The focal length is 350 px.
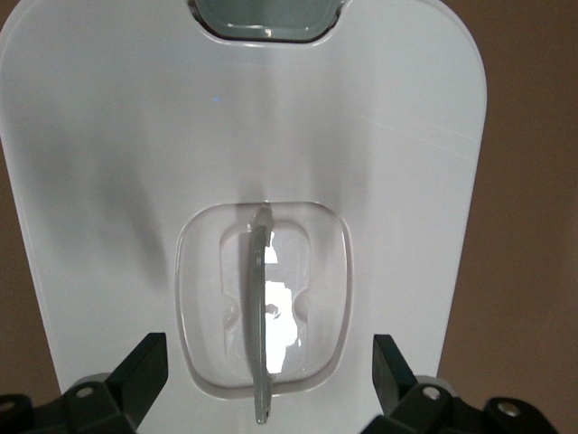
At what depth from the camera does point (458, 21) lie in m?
0.161

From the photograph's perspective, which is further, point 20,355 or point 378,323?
point 20,355

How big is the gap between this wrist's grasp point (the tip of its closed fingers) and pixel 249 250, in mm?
53

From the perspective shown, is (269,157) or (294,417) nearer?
(269,157)

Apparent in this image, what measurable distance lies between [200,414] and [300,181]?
0.541 ft

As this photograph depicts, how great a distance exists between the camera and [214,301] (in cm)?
19.5

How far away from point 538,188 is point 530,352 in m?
0.214

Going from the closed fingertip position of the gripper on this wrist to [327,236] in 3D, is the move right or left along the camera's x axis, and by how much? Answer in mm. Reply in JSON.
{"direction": "right", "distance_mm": 29}

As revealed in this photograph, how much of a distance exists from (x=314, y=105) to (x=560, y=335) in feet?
1.504

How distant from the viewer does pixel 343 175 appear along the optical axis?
179 millimetres

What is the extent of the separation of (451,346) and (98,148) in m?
0.421

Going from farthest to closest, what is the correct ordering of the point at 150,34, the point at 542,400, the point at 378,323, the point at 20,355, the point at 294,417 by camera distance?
the point at 542,400 > the point at 20,355 > the point at 294,417 > the point at 378,323 > the point at 150,34

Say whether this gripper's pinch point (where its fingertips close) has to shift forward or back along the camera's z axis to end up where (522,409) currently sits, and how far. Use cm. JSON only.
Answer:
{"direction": "back", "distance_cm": 7.0}

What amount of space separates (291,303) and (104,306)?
10.3cm

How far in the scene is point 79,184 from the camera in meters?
0.168

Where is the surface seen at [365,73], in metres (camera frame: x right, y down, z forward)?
(0.034, -0.069, 0.164)

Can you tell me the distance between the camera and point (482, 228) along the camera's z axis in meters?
0.370

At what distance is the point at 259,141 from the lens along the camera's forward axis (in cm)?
17.0

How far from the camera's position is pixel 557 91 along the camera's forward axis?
0.331 metres

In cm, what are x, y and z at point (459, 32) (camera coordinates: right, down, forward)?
(7.8, -8.8, 16.2)

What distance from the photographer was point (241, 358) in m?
0.210

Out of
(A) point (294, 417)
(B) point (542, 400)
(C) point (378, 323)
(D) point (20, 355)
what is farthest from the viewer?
(B) point (542, 400)

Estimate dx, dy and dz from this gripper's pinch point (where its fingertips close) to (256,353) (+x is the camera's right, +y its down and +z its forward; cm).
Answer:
(-1.0, 1.2, 3.1)

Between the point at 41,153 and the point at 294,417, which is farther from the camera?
the point at 294,417

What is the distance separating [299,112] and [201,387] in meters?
0.175

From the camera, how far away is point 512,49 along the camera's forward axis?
315 mm

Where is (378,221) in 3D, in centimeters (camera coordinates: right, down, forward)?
(4.7, 0.0, 18.9)
